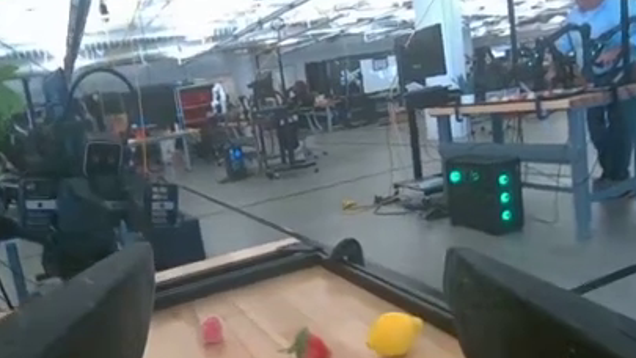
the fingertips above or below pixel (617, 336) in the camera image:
above
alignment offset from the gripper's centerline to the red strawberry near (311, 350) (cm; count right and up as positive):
+4.4, -28.2
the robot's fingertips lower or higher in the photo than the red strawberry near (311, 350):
higher
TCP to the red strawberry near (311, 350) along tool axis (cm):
34.0
